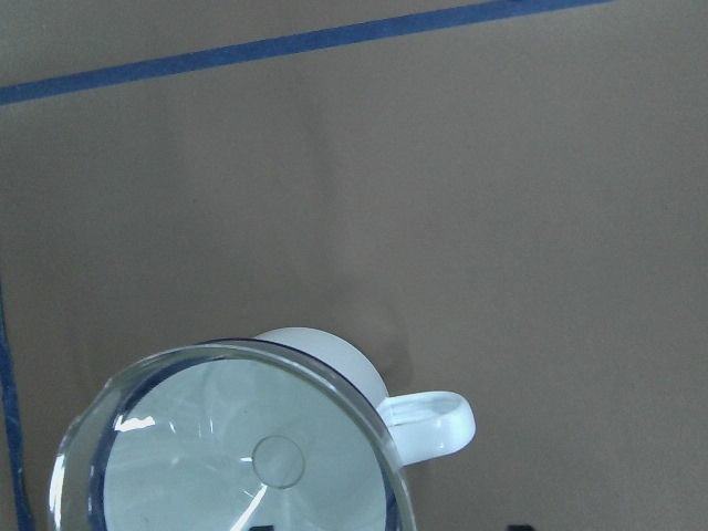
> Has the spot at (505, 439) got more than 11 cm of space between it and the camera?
Yep
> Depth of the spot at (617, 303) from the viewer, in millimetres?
Its depth is about 256 mm.
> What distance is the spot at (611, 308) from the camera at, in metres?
About 0.256 m.
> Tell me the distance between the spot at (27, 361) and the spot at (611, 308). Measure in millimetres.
I'd say 315 mm.
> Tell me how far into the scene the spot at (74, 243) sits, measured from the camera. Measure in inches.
I'd estimate 11.2 in.
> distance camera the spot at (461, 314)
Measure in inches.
Depth: 10.4 in.
